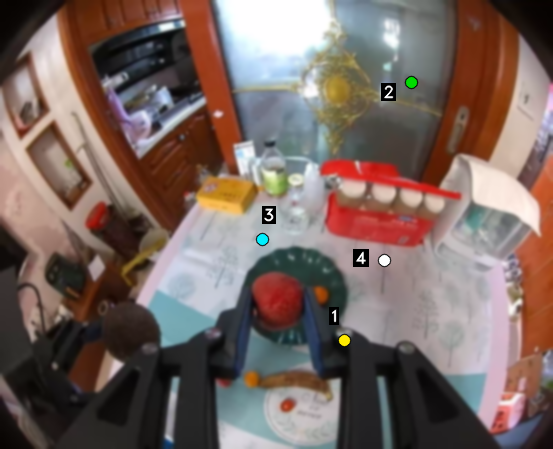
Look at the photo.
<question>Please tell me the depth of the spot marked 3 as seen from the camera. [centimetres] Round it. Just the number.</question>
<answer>59</answer>
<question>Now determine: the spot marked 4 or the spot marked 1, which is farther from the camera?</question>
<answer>spot marked 4</answer>
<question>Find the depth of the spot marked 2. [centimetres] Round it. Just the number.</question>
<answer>33</answer>
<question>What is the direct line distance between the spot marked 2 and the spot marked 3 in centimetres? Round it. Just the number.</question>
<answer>59</answer>
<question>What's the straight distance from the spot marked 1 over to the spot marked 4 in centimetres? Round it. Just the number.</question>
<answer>51</answer>
